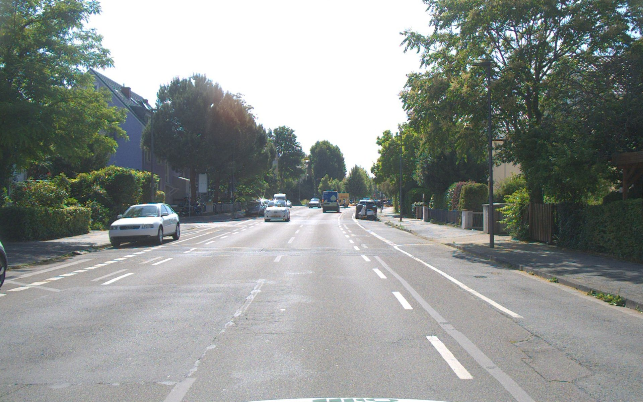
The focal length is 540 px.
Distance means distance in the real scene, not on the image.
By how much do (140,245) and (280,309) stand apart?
12.4m

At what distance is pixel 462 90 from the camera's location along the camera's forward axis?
17104 millimetres

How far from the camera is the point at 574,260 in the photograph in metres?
13.5

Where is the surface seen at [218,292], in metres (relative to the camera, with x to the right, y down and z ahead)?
(-1.71, 1.43, 8.55)

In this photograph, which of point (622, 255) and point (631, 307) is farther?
point (622, 255)

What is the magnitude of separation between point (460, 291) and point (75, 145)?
17.3m

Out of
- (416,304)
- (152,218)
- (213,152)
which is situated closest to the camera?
(416,304)

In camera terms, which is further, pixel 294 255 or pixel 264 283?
pixel 294 255

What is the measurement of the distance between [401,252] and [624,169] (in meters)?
6.31

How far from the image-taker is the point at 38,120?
58.1ft

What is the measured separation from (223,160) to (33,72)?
3115 cm

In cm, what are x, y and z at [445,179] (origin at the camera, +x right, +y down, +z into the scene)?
(803, -119, 3669)

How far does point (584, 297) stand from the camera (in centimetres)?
897

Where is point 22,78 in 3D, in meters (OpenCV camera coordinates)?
(-10.38, -3.87, 18.43)

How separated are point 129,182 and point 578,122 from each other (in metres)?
23.4

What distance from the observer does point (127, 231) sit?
18553 millimetres

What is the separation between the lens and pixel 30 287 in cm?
931

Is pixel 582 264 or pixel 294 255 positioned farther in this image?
pixel 294 255

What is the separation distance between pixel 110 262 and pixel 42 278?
3135 mm

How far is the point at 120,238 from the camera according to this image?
18720mm

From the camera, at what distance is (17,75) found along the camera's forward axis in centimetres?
1866

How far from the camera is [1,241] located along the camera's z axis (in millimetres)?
9871

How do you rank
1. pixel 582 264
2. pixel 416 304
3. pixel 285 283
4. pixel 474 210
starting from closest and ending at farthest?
1. pixel 416 304
2. pixel 285 283
3. pixel 582 264
4. pixel 474 210
